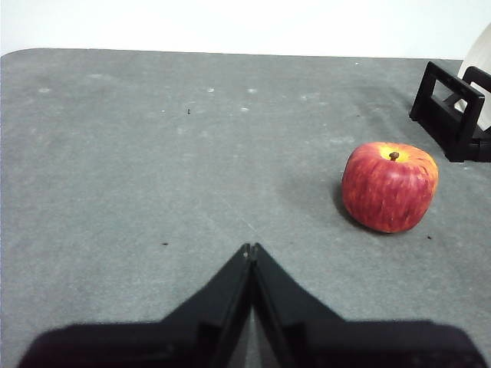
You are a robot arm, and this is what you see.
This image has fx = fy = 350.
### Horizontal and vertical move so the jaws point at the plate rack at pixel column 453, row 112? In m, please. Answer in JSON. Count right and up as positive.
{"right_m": 0.238, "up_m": 0.007}

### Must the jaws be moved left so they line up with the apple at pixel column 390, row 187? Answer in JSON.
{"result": false}

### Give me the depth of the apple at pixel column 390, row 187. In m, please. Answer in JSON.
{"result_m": 0.261}

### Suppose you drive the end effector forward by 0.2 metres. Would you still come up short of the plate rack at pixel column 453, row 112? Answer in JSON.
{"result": true}

